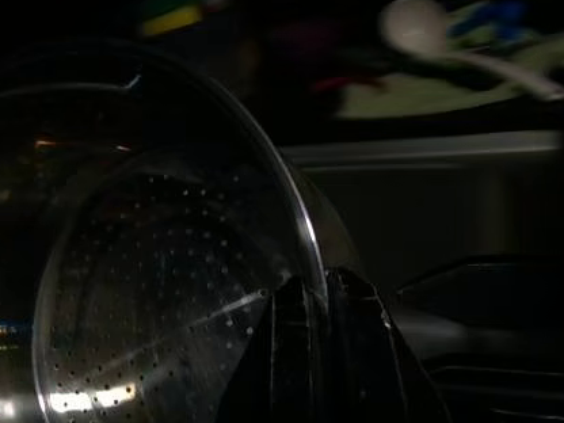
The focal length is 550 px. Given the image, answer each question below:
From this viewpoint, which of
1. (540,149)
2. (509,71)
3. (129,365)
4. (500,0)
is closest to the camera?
(129,365)

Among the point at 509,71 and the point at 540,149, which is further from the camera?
the point at 509,71

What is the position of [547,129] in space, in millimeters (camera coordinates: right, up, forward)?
(230, 72, 485)

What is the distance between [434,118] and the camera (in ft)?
1.814

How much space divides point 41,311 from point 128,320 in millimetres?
40

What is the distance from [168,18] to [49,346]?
0.533 m

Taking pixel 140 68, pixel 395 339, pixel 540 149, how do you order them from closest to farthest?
1. pixel 395 339
2. pixel 140 68
3. pixel 540 149

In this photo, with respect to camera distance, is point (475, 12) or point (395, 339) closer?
point (395, 339)

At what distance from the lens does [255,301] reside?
0.169m

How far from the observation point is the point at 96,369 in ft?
0.639

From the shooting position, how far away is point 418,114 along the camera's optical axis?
56.6cm

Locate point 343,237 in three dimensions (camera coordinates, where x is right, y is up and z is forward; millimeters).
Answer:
(14, -5, 122)

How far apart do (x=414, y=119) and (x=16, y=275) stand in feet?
1.444

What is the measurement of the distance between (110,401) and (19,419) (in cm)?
3.6

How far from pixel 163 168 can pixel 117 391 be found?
0.078 meters

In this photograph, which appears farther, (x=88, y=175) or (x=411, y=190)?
(x=411, y=190)

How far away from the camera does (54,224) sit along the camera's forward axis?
20.2 cm

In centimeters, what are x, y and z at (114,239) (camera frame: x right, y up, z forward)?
(-5.9, -0.9, 19.5)

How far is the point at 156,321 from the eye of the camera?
0.610 ft

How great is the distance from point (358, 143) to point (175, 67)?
1.477ft

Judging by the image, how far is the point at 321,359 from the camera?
0.269ft

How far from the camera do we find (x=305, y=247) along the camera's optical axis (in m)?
0.099

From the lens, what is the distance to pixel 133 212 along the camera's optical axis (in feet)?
0.622
